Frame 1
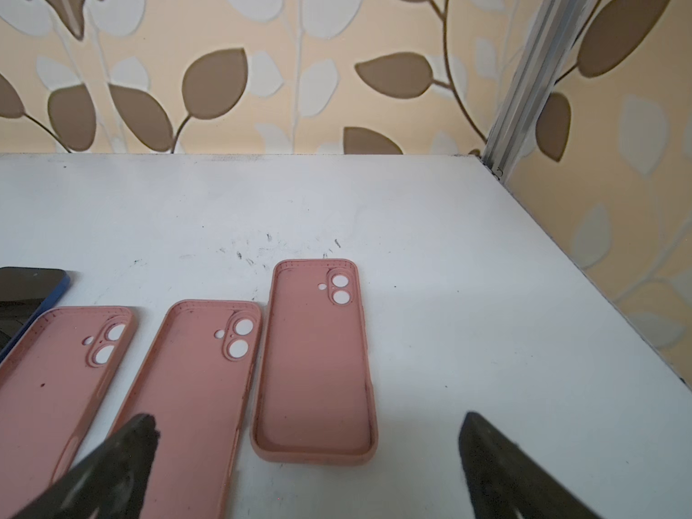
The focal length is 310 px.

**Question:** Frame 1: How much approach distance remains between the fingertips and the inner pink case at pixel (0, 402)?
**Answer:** 7.5 cm ahead.

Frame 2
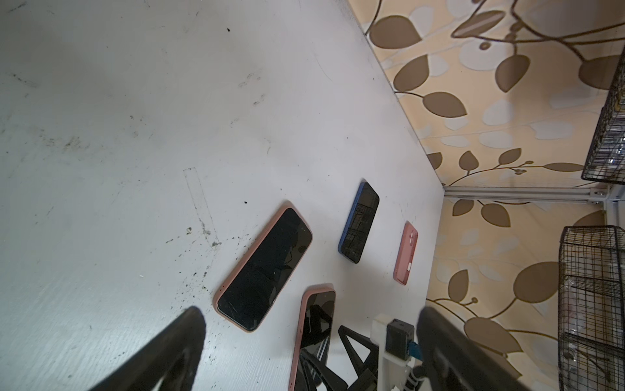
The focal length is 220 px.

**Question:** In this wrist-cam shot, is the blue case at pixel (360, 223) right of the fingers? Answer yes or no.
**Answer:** Yes

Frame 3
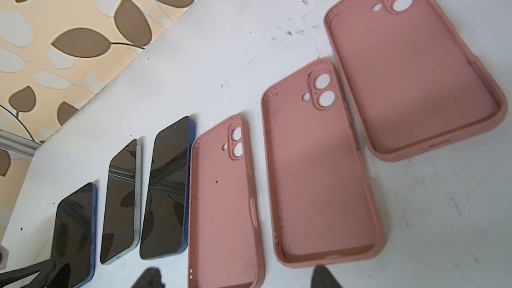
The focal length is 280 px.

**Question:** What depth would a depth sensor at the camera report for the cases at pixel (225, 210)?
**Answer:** 25.4 cm.

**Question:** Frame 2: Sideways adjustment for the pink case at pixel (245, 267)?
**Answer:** Probably 7.9 cm left.

